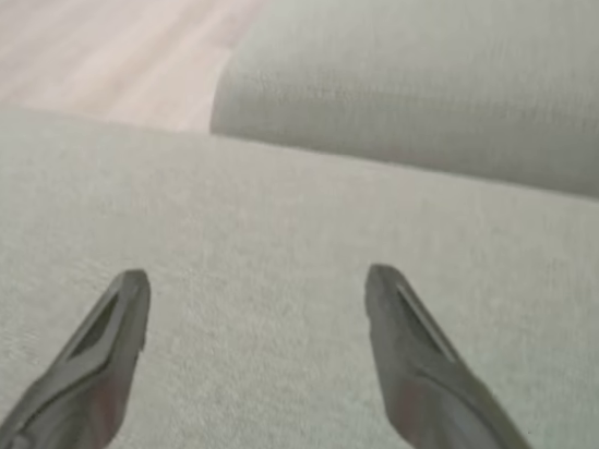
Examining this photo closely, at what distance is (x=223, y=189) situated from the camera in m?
0.32

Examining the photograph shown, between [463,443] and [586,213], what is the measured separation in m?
0.25

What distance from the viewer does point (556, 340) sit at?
218mm

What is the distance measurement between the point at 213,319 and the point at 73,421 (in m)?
0.17

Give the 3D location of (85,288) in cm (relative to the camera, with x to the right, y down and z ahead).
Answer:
(-10.7, 3.2, 26.1)

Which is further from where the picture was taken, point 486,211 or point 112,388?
point 486,211

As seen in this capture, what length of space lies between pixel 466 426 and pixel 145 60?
1.33 metres

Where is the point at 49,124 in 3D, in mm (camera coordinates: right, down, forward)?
(-200, -80, 416)

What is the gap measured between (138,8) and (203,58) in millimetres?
415

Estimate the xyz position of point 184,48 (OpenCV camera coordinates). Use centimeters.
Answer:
(-27.7, -42.5, 129.0)

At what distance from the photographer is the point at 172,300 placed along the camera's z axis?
9.82 inches

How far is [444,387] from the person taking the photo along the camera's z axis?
79 millimetres

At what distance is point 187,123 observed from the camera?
1050 millimetres

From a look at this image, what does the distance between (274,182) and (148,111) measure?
0.87 meters

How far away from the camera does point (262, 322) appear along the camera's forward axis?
236 mm

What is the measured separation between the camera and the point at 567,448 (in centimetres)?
18.4

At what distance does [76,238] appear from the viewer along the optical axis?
0.29 metres

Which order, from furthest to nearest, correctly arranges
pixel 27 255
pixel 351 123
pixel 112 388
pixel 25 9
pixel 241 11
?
pixel 25 9 > pixel 241 11 > pixel 351 123 > pixel 27 255 > pixel 112 388

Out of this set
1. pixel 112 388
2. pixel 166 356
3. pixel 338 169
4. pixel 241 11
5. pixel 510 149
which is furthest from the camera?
pixel 241 11

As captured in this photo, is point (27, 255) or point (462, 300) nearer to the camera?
point (462, 300)

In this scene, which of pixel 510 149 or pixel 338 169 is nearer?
pixel 338 169

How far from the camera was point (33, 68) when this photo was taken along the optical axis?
1.32 meters

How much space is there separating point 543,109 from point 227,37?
3.363ft
